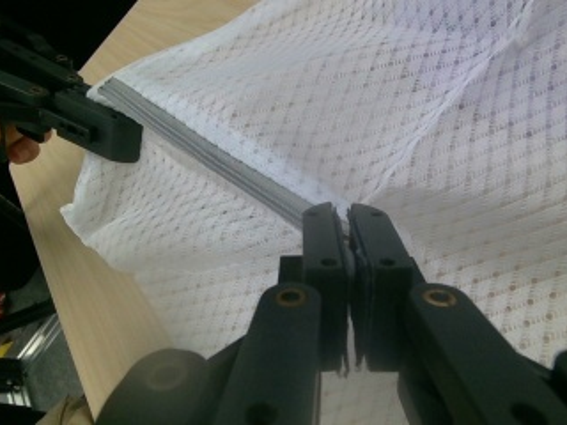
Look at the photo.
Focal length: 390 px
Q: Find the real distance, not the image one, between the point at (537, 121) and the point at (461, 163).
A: 3.2 centimeters
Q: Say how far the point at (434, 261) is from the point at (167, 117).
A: 11.3 centimeters
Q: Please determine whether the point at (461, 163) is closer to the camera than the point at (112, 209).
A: yes
